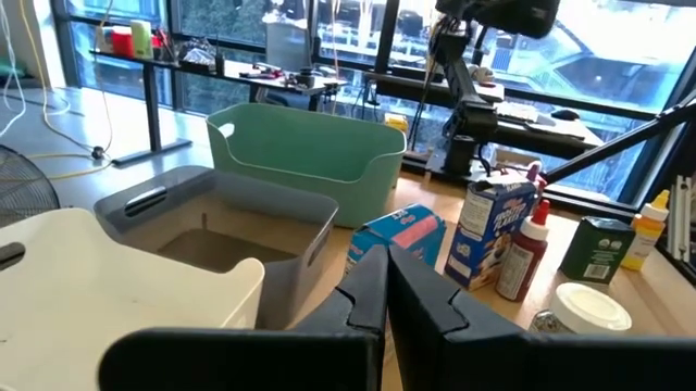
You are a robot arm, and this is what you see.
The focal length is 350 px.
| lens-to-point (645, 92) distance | 285.2 centimeters. |
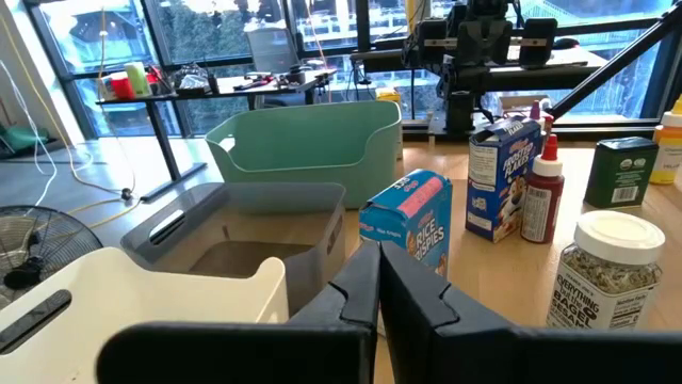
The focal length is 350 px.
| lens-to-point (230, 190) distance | 44.0 centimeters. |
